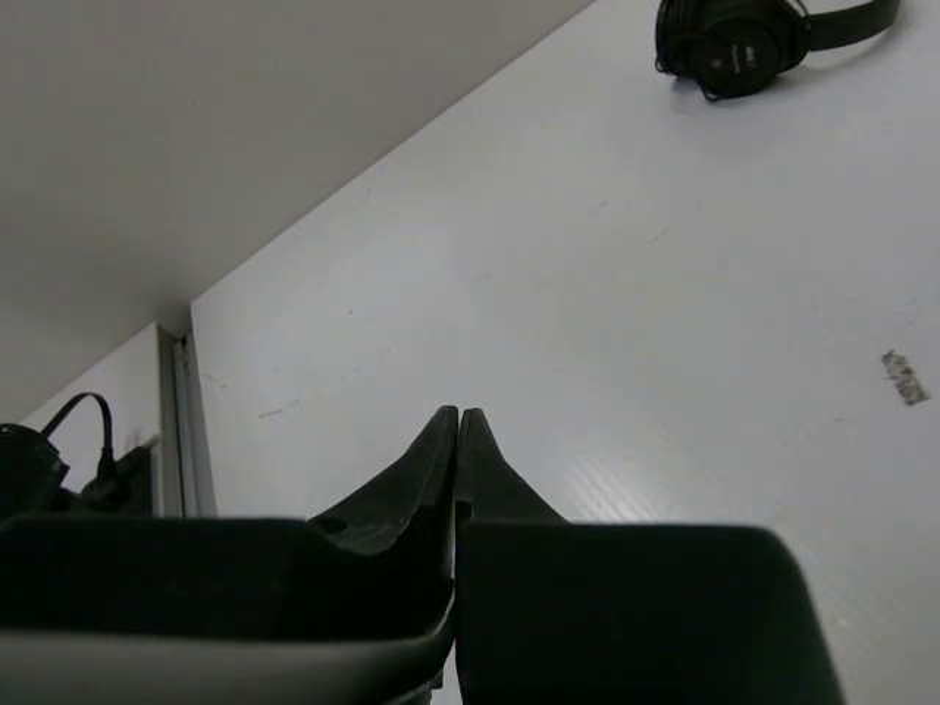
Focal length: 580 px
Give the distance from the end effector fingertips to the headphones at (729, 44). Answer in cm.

The gap is 41.4 centimetres.

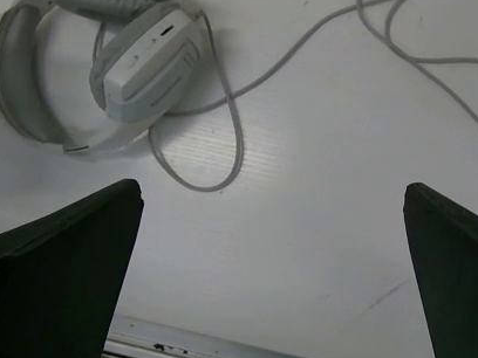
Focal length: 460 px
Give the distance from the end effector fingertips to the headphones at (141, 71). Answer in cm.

The gap is 27.3 centimetres.

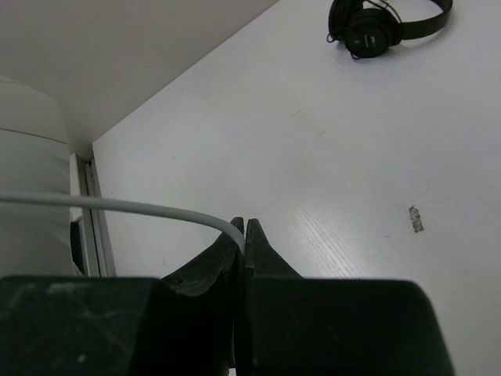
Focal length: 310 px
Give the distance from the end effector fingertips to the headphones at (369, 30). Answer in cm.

The gap is 41.4 centimetres.

